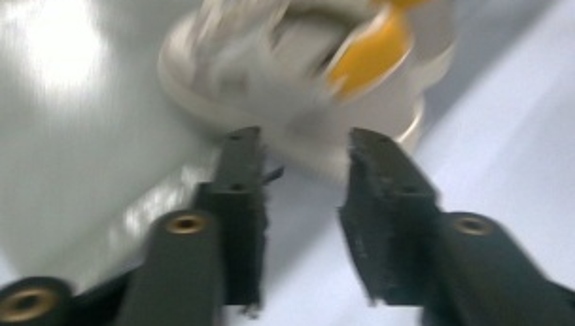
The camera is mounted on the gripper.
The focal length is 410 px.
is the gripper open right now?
yes, it's open

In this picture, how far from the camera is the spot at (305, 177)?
about 222mm

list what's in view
gripper fingers, pale shoes, white surface, grey-green shiny area

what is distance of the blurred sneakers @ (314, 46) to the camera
about 164mm

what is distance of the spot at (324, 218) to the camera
about 207mm

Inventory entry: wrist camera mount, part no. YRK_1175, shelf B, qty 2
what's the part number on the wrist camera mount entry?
The part number is YRK_1175.

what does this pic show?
A blurry wrist-cam view of a dark two-finger gripper reaching toward light-coloured footwear with a yellow-orange patch, over a pale surface.

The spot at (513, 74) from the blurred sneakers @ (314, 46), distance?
about 164mm

